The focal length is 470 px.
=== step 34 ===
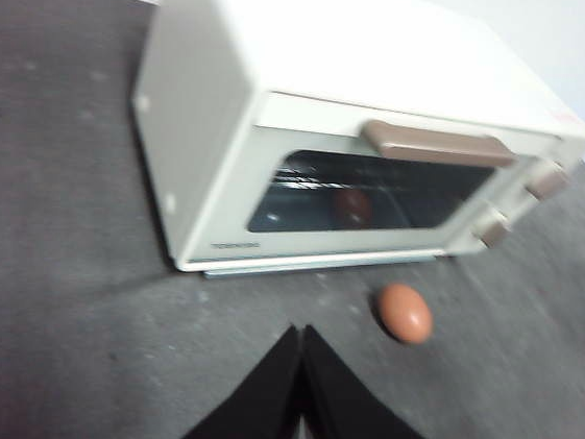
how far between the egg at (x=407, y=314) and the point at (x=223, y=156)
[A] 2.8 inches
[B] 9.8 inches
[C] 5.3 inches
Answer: [B]
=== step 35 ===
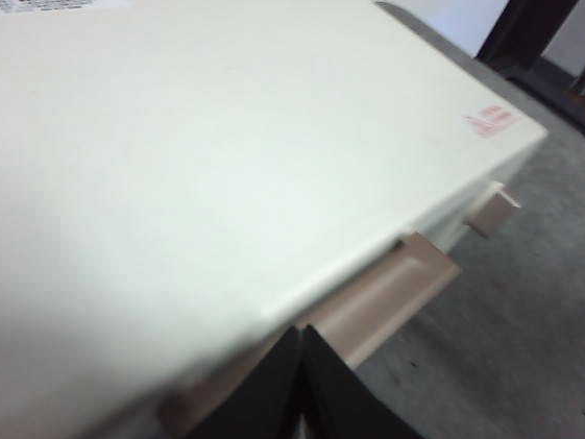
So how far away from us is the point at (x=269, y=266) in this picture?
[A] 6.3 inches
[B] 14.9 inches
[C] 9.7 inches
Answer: [A]
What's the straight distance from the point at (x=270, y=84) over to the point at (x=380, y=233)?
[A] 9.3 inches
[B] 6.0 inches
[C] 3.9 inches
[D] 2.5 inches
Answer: [C]
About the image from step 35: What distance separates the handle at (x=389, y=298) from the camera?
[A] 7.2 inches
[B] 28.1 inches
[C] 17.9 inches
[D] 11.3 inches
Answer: [A]
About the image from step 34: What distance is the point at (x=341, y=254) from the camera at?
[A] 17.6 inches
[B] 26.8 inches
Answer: [A]
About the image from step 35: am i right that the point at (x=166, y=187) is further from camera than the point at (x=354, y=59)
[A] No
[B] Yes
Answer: [A]
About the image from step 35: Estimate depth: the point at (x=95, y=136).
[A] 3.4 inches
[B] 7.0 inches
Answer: [B]
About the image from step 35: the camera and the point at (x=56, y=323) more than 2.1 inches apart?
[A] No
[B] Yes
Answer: [B]
